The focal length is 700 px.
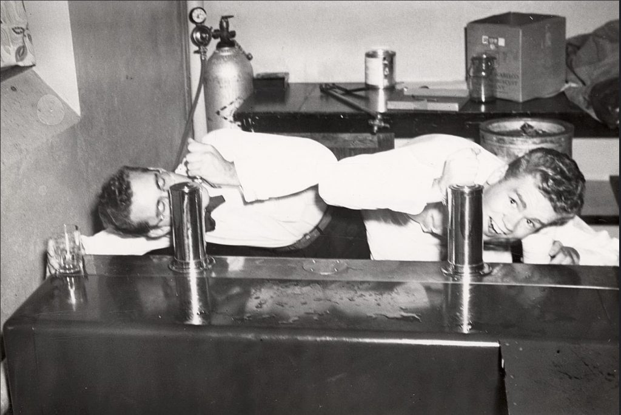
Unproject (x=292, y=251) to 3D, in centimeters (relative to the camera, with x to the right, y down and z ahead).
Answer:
(-5, 13, 212)

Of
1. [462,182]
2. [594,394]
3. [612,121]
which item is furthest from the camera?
[612,121]

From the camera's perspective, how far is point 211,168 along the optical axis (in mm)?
1816

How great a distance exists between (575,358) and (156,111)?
7.86 ft

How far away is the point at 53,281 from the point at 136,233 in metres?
0.40

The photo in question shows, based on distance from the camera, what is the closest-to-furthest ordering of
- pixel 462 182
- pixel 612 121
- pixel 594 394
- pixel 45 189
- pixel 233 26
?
pixel 594 394
pixel 462 182
pixel 45 189
pixel 612 121
pixel 233 26

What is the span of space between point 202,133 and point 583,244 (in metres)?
2.21

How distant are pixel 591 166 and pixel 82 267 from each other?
2.93m

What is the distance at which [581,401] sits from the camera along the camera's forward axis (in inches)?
41.1

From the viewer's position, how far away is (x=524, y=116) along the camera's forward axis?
9.40 ft

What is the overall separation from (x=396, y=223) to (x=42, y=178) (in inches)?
41.4

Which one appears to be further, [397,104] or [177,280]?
[397,104]

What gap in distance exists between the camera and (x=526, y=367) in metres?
1.07

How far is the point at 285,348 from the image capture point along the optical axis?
1.14 metres

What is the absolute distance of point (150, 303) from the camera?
1269mm

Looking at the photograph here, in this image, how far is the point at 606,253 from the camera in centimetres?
175

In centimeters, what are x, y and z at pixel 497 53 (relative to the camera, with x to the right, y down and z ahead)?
(80, -66, 302)

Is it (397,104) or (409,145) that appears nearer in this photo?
(409,145)

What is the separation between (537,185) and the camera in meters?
1.54

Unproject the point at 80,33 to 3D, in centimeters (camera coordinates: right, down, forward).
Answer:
(-77, -58, 235)

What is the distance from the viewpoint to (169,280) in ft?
4.46

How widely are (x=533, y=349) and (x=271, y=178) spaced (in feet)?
2.83

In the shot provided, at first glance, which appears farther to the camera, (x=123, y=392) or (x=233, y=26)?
(x=233, y=26)
